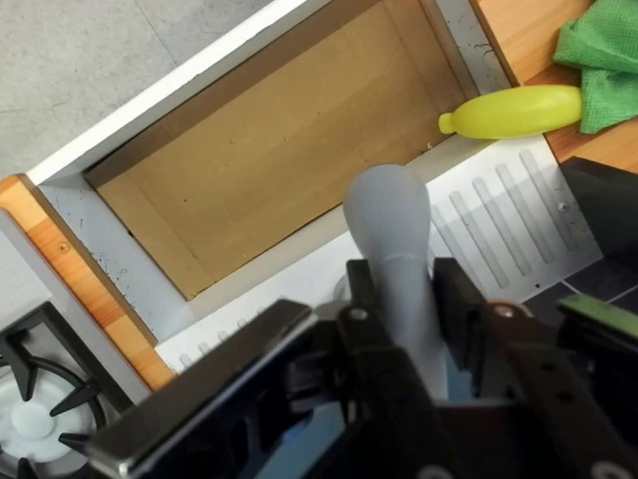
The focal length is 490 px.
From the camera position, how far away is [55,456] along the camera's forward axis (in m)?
0.385

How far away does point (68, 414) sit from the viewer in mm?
376

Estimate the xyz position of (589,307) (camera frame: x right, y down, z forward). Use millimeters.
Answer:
(67, 17, 119)

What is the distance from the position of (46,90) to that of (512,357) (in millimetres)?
996

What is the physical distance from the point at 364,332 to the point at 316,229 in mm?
323

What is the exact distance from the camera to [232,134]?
0.435m

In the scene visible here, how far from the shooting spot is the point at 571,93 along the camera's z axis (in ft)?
1.028

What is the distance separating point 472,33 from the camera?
360 millimetres

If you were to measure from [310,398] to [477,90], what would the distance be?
370mm

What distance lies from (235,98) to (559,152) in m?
0.263

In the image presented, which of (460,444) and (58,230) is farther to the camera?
(58,230)

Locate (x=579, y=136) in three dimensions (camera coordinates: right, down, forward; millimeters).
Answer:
(184, -73, 342)

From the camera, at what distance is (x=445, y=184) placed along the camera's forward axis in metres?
0.355

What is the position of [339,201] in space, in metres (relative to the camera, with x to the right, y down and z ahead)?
(0.019, -0.036, 0.465)

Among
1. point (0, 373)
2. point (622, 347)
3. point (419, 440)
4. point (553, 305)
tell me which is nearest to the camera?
point (419, 440)

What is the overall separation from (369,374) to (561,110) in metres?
0.286

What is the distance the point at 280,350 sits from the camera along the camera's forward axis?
0.343 ft

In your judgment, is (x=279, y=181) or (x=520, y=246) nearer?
(x=520, y=246)

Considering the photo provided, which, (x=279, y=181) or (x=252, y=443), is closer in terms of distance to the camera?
(x=252, y=443)

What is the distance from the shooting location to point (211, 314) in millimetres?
387

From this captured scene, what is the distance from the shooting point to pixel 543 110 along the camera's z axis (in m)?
0.316

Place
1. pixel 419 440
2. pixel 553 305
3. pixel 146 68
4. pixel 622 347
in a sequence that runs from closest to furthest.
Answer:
1. pixel 419 440
2. pixel 622 347
3. pixel 553 305
4. pixel 146 68

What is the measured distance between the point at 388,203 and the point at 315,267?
7.39 inches
